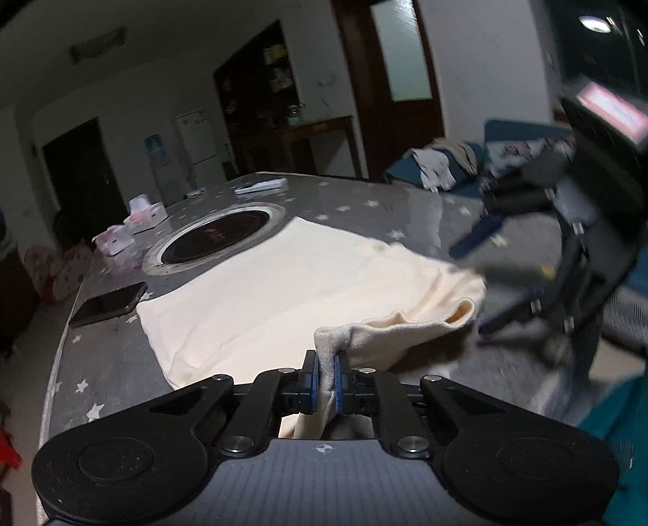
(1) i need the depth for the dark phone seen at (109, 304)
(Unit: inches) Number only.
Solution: 15.5
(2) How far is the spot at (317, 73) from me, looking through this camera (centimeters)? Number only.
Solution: 243.1
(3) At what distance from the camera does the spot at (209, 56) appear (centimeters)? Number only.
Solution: 370.5
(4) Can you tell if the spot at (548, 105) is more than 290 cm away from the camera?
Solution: no
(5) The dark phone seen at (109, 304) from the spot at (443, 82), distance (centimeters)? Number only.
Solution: 220.6
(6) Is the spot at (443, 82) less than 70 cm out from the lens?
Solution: no
